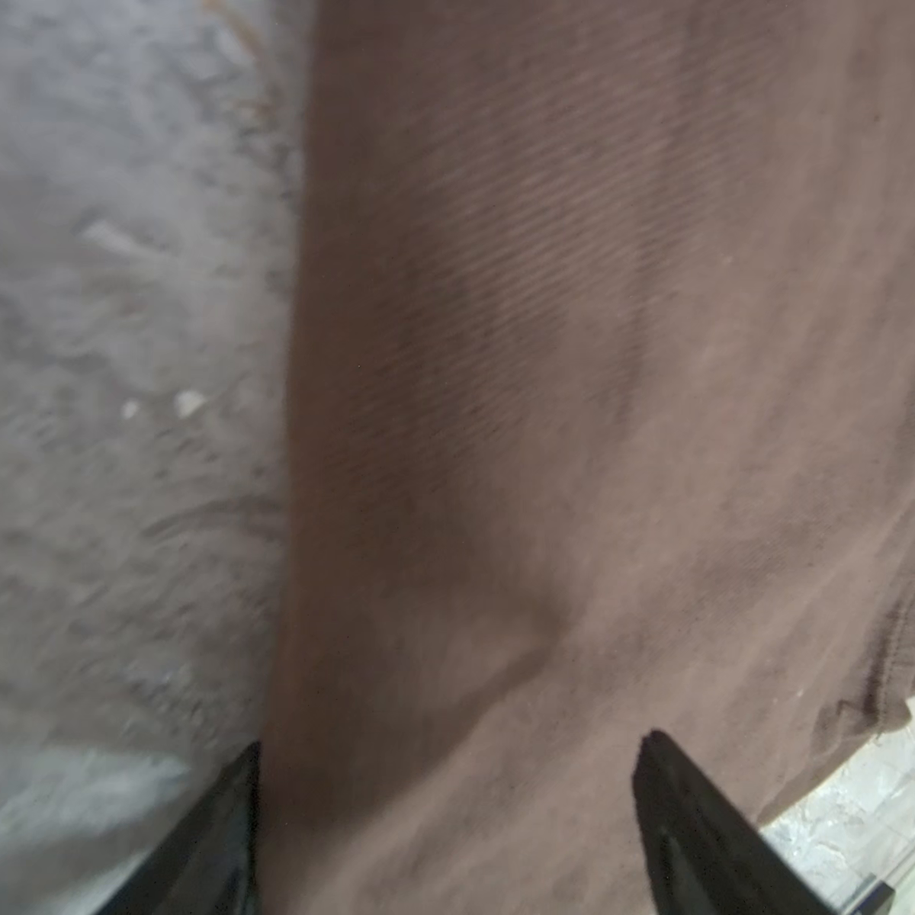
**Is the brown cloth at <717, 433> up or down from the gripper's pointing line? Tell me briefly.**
You'd move up.

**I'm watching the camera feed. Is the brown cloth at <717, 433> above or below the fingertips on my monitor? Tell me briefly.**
In the image, the brown cloth at <717, 433> is above the fingertips.

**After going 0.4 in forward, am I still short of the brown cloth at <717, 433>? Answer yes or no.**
yes

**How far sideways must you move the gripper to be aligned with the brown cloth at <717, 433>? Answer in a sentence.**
Measured left/right from the fingertips, the brown cloth at <717, 433> sits 4.8 cm to the right.

